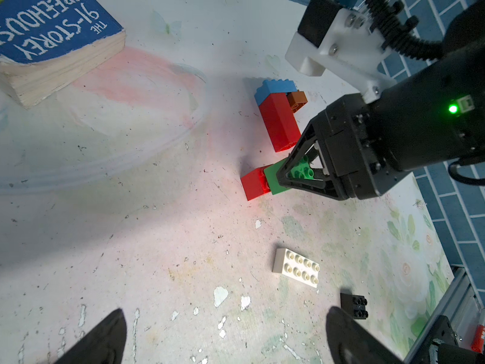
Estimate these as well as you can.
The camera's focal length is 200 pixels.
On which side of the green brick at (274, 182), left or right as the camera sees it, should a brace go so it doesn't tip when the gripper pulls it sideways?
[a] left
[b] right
a
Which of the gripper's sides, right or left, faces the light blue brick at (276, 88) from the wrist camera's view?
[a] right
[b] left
a
